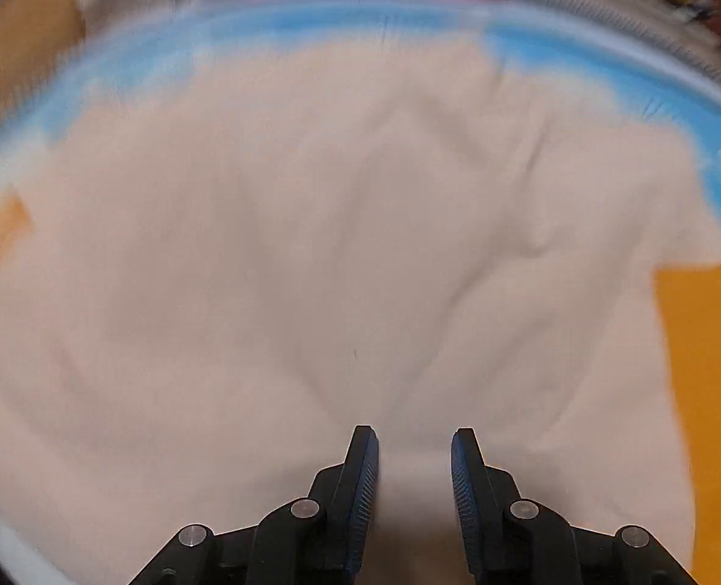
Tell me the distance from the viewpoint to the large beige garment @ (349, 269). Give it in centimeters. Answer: 12.9
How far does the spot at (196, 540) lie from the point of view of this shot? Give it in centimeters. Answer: 6.2
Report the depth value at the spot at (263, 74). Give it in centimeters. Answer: 19.8
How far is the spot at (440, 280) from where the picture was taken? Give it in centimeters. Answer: 12.6
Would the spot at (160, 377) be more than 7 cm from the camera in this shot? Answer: yes
